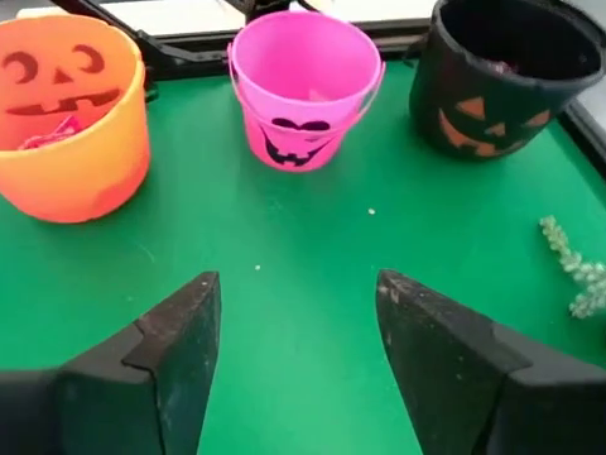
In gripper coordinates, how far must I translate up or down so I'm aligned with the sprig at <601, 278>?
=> down: 5.2 in
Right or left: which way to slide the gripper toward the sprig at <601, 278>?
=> right
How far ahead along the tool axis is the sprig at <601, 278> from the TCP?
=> 10.1 in
